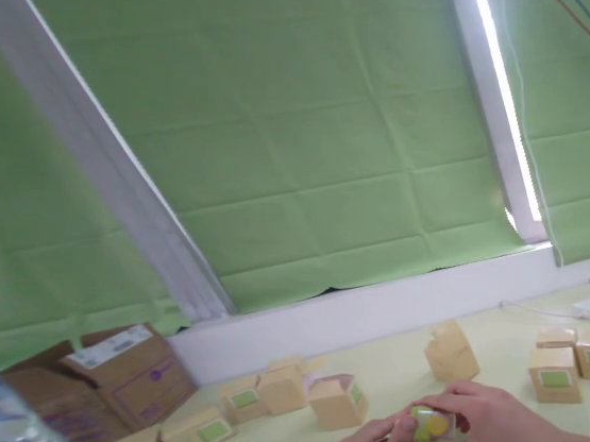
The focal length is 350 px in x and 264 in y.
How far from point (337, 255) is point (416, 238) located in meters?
0.194

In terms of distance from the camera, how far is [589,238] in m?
0.610

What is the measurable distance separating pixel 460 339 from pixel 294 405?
0.996 feet

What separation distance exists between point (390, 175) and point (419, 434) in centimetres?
68.6

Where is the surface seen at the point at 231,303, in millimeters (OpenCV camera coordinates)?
(-140, 251, 895)

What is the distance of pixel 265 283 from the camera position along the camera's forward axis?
901 mm

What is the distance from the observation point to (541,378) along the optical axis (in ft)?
0.949

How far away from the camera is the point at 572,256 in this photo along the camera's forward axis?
2.013ft

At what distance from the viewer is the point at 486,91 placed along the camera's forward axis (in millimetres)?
741

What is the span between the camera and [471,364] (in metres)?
0.411

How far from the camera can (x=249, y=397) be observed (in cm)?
55.5

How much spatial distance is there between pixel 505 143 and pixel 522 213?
0.685ft

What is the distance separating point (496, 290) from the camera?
0.661 m

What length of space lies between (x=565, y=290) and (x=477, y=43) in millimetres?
717

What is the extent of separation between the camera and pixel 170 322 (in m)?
0.887

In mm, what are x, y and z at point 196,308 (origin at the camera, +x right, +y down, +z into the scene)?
(-202, 252, 871)

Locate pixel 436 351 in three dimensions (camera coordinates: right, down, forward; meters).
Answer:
(0.177, 0.234, 0.424)

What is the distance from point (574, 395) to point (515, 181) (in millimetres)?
631
